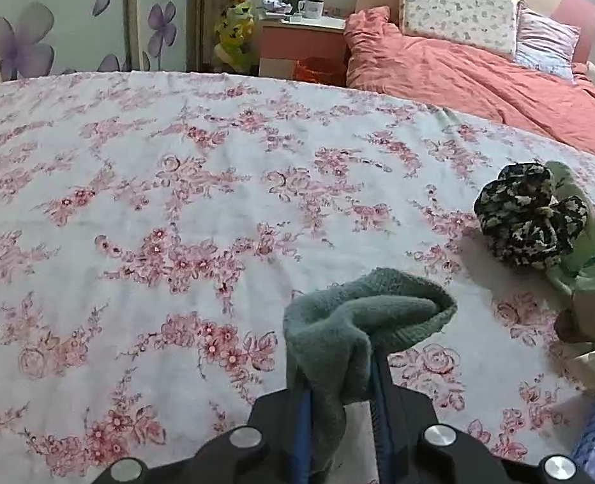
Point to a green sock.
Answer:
(365,328)

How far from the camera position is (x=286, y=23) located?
169.8 centimetres

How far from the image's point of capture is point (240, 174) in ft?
0.864

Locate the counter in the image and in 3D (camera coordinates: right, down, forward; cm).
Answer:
(90, 248), at (-11.9, 0.2, 20.4)

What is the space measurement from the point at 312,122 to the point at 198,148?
4.03 inches

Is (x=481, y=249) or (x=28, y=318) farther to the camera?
(x=481, y=249)

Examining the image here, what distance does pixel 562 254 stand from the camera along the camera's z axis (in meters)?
0.196

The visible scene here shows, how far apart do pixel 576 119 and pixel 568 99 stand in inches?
9.57

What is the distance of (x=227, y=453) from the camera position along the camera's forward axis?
0.224ft

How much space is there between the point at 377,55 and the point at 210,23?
1.129 meters

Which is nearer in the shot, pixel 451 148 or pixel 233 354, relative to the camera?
pixel 233 354

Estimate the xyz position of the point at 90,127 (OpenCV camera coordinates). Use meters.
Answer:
(-0.186, -0.103, 0.305)

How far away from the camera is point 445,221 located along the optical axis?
24.7 centimetres

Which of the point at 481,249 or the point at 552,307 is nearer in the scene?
the point at 552,307

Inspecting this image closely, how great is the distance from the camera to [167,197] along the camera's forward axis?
0.791 feet

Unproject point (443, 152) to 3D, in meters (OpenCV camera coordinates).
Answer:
(0.123, -0.079, 0.316)

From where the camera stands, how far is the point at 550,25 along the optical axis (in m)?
1.639

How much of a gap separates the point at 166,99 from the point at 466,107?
1010mm

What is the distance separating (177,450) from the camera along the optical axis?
0.435 feet
